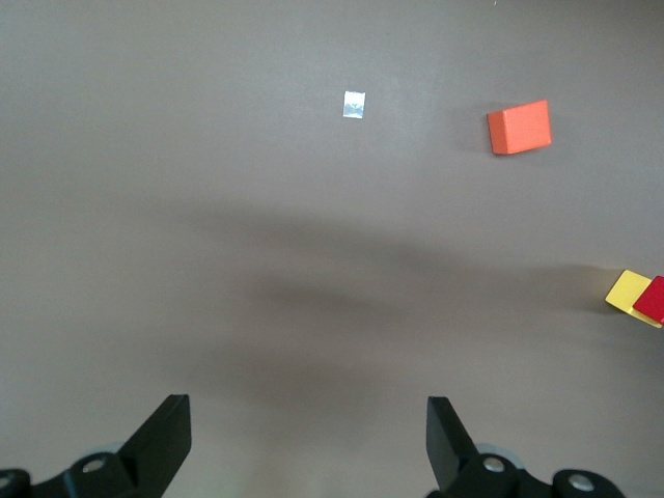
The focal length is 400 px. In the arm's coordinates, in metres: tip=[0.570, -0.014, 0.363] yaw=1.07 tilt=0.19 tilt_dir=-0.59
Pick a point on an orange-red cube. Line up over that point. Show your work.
Orange-red cube: at (520, 129)
Going straight down, the gripper lands at: (331, 223)
Offset right in the picture ≈ 0.215 m
Offset up in the picture ≈ 0.112 m
Picture right, in the arm's axes = (cos(yaw), sin(yaw)) = (cos(1.07), sin(1.07)) = (0.480, 0.877)
Picture up, in the arm's axes = (-sin(yaw), cos(yaw)) = (-0.877, 0.480)
Move = offset right × picture right + offset up × picture up = 0.215 × (0.480, 0.877) + 0.112 × (-0.877, 0.480) = (0.005, 0.242) m
Goal = tip + move = (0.570, -0.014) + (0.005, 0.242) = (0.575, 0.228) m
Length of the move = √(0.005² + 0.242²) = 0.242 m
Lined up to begin with (within 0.02 m)? 0.242 ≥ 0.02, so no
